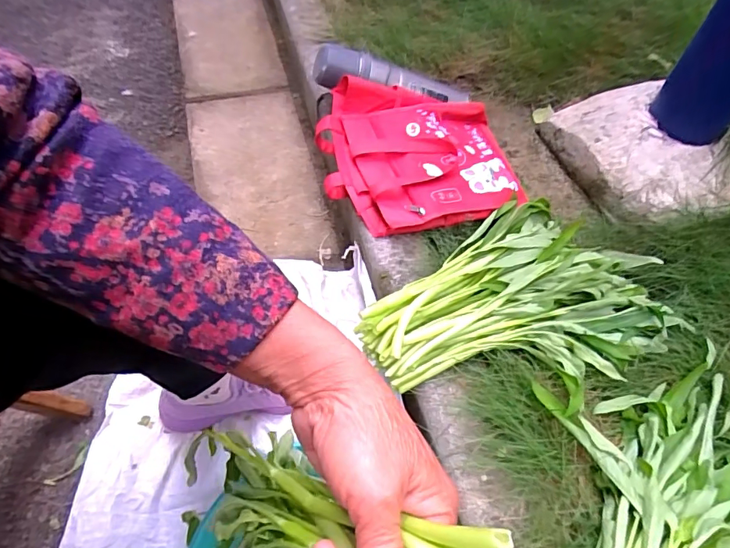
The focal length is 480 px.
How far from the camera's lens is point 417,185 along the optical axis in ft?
2.314

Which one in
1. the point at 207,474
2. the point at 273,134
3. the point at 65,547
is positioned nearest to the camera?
the point at 65,547

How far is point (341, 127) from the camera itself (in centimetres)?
77.7

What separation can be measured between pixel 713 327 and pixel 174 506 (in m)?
0.742

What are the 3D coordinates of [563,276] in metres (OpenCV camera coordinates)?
(0.254, 0.003, 0.613)

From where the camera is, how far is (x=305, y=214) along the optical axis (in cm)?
90.9

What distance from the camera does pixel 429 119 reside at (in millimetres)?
787

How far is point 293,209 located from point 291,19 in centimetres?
47.1

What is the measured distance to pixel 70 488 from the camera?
62.9cm

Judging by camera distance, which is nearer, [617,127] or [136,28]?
[617,127]

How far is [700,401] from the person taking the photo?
568 mm

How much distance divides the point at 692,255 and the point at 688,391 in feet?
0.704

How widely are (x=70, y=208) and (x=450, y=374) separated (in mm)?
451

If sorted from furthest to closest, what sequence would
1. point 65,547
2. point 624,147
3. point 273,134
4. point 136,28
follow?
point 136,28
point 273,134
point 624,147
point 65,547

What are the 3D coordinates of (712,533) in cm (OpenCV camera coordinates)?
(31.5, 23.6, 43.0)

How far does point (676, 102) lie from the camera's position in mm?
772

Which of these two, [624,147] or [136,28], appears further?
[136,28]

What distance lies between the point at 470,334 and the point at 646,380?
0.723 feet

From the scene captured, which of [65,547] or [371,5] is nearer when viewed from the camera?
[65,547]

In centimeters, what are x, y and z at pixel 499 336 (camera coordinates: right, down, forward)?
(16.6, 7.7, 58.7)

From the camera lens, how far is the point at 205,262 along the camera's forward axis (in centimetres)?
23.9

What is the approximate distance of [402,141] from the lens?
755 millimetres

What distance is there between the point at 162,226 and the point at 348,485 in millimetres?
150
